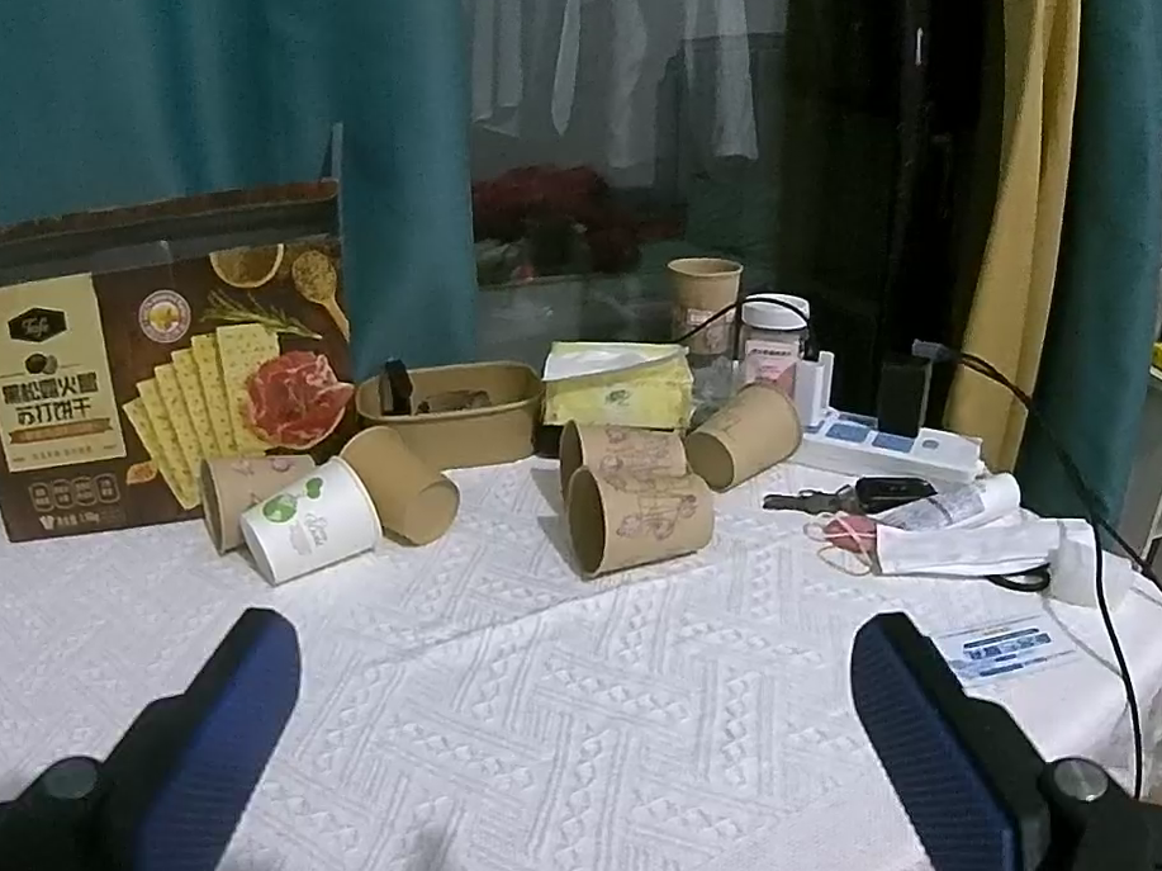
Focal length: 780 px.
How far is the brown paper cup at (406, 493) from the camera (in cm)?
58.8
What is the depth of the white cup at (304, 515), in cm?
54.3
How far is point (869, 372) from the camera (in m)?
1.235
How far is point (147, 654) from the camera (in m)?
0.427
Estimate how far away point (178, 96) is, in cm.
59.8
